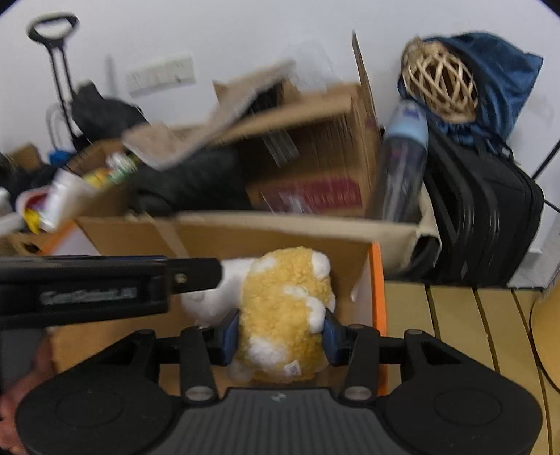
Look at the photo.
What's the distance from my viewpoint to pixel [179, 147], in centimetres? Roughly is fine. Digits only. 36
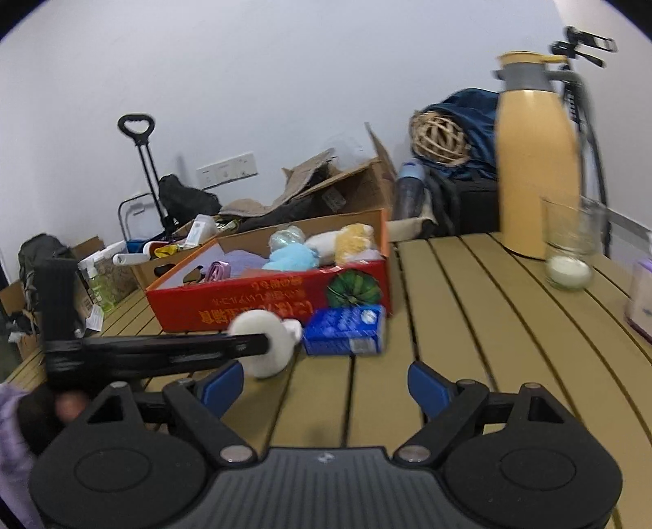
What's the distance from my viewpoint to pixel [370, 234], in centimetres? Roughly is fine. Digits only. 45
